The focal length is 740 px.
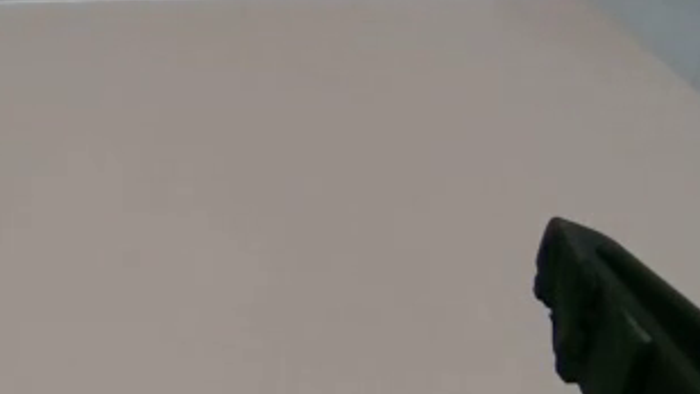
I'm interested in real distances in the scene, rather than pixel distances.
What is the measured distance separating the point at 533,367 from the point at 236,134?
0.247 metres

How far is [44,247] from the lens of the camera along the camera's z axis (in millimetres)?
400

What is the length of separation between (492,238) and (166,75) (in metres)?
0.273

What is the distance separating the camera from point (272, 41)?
2.053ft

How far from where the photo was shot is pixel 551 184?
51.5 cm

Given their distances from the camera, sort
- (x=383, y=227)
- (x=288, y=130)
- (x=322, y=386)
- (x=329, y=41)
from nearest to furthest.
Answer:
(x=322, y=386), (x=383, y=227), (x=288, y=130), (x=329, y=41)

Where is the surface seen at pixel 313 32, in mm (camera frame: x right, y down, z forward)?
(-33, -138, 648)

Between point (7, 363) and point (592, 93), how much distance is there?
473 millimetres

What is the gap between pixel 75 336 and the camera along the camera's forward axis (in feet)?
1.164

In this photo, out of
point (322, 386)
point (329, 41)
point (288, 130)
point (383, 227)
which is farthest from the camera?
point (329, 41)

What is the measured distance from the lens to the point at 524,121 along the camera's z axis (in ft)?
1.881

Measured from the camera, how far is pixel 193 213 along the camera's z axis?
1.448 ft

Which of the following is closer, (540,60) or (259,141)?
(259,141)

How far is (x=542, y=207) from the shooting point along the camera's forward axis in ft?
1.618

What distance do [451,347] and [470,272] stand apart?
6.0cm

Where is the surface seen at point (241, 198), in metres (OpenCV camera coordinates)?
(-0.068, 0.001, 0.459)

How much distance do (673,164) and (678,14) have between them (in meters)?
0.389

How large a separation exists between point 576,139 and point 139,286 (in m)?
0.331

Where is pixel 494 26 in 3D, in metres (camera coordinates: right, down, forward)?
(0.121, -0.147, 0.694)

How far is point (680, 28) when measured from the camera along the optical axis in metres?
0.889

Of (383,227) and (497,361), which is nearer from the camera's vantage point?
(497,361)

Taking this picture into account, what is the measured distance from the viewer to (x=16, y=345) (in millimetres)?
345
